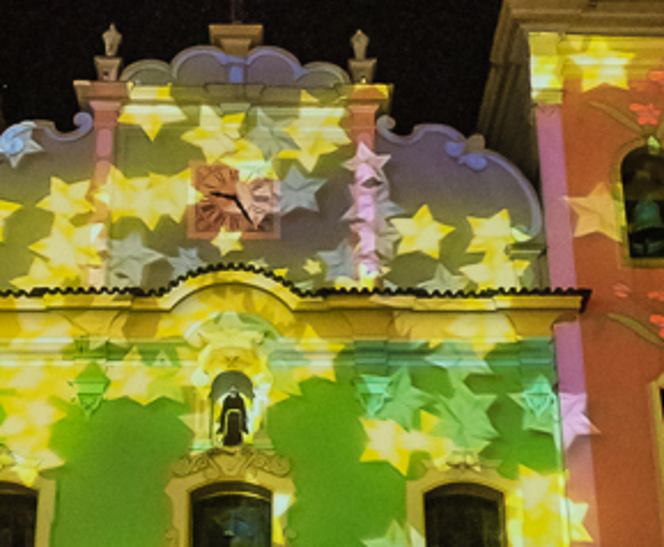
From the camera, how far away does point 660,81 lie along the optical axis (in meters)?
18.3

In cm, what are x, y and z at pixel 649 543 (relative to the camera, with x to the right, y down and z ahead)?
(373, 317, 1534)

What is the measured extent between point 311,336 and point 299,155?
2.82 m

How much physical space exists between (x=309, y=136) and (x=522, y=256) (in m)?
3.29

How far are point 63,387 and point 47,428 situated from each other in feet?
1.85

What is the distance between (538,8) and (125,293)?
6.93 meters

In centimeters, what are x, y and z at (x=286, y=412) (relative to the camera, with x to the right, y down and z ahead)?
(-56, 171, 1606)

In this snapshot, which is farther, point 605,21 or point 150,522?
point 605,21

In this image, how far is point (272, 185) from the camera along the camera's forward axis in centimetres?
1756

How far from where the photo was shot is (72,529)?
50.4 feet

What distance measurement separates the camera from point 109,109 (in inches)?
703

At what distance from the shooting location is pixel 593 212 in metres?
17.4

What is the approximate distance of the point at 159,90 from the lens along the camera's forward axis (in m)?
18.0

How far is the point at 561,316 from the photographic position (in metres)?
16.5

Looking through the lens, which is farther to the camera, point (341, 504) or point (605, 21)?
point (605, 21)

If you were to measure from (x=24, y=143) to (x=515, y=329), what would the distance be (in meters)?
6.98

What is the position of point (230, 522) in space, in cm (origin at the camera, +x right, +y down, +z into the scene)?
(-122, 300, 1565)

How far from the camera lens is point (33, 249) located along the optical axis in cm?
1713

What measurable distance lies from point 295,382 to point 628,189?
540 cm

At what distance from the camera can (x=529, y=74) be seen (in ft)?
60.5
